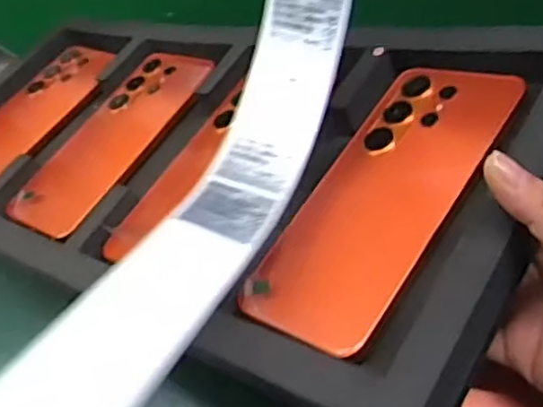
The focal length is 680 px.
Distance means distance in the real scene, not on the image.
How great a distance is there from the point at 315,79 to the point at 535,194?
0.443 ft

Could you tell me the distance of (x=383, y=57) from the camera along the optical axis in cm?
39.2

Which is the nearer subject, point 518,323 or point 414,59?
point 518,323

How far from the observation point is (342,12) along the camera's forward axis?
0.343 meters

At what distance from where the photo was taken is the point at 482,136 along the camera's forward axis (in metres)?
0.330

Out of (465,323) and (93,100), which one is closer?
(465,323)

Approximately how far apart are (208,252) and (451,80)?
0.162m

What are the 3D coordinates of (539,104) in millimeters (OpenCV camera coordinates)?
(124, -46, 313)

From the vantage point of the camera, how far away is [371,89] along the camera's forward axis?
388 mm

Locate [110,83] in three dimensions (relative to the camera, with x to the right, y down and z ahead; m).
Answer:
(-0.125, -0.093, 0.534)

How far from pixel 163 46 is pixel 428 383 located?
369mm

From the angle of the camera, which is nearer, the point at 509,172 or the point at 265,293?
the point at 509,172

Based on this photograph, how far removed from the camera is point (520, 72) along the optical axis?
1.112ft

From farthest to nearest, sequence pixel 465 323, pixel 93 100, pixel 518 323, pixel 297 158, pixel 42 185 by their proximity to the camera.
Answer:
pixel 93 100 → pixel 42 185 → pixel 297 158 → pixel 518 323 → pixel 465 323

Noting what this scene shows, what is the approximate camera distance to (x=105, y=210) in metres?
0.425

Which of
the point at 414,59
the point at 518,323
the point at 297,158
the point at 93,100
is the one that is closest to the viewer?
the point at 518,323

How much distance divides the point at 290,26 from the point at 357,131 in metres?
0.068

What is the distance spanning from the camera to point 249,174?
0.345 metres

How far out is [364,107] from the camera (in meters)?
0.383

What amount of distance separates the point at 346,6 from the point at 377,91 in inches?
2.47

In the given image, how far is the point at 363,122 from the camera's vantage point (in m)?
0.378

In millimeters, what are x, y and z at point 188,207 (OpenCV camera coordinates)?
(-40, 2, 331)

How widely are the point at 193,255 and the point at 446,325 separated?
0.372 ft
